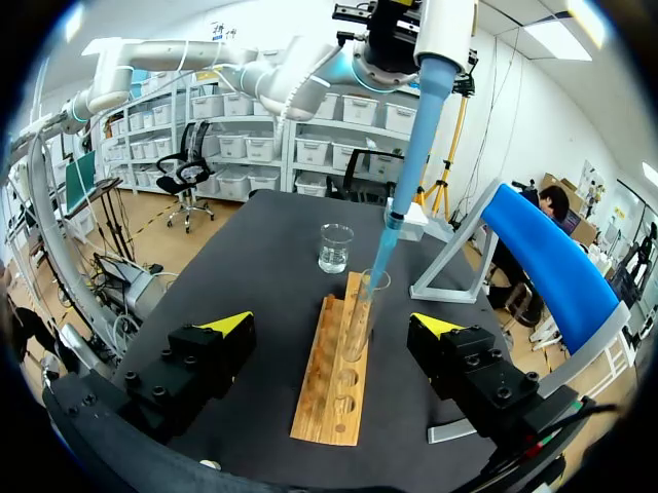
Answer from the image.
<question>Estimate depth: the point at (x=435, y=73).</question>
<answer>0.063 metres</answer>
<question>From the camera's point of view, is the test tube at (x=362, y=308) or the point at (x=448, y=120) farther away?</question>
<answer>the point at (x=448, y=120)</answer>
<question>For this image, is the camera closer to the point at (x=428, y=262) or not, when compared with the point at (x=355, y=161)?</question>
<answer>yes</answer>
<question>What's the z-distance of the point at (x=308, y=295) from the camera?</question>
<answer>0.385 metres</answer>
<question>From the camera, how far is the point at (x=247, y=307)?</question>
<answer>0.340 metres</answer>
<question>Estimate how far from the lens the point at (x=209, y=319) is.</question>
<answer>0.301 metres</answer>
<question>How far from the point at (x=355, y=161) is the point at (x=428, y=262)?</question>
<answer>0.950 metres</answer>
